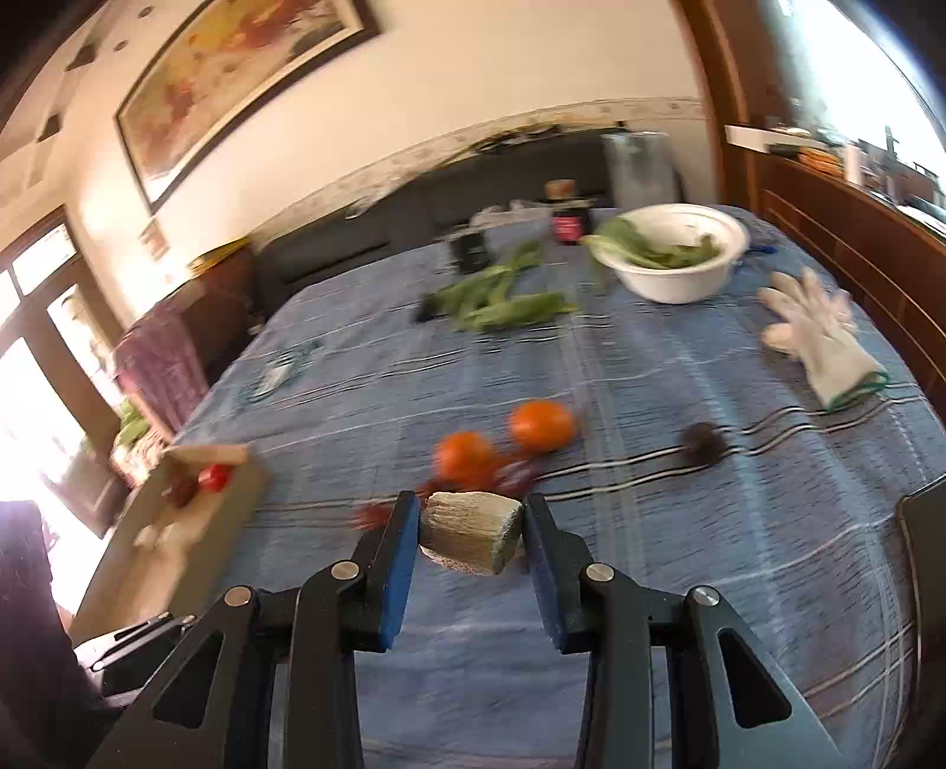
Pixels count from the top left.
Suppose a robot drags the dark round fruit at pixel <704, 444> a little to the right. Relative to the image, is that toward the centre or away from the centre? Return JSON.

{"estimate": "away from the centre"}

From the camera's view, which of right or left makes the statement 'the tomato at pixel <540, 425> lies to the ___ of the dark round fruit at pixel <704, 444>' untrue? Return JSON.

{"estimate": "right"}

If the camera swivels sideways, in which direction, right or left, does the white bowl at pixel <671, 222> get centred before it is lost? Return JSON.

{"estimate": "right"}

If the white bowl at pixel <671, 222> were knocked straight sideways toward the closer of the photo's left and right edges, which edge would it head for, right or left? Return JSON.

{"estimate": "right"}

